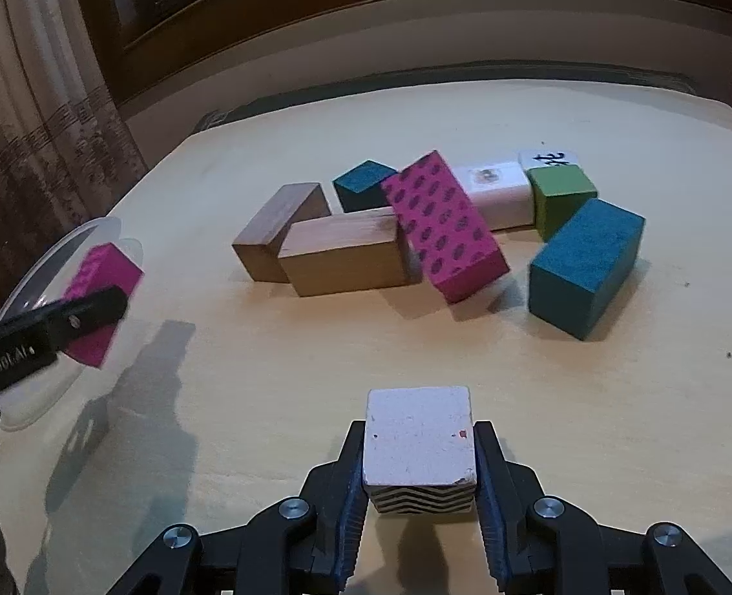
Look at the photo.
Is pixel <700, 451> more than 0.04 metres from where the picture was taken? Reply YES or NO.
YES.

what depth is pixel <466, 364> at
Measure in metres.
About 0.159 metres from the camera.

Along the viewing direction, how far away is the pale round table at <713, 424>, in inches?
Maybe 4.1 inches.

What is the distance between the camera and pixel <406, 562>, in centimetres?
Depth: 11.2 centimetres.

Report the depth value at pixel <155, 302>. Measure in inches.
Looks like 9.9 inches.

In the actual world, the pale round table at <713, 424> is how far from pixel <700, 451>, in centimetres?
Best guess: 1.4 centimetres.

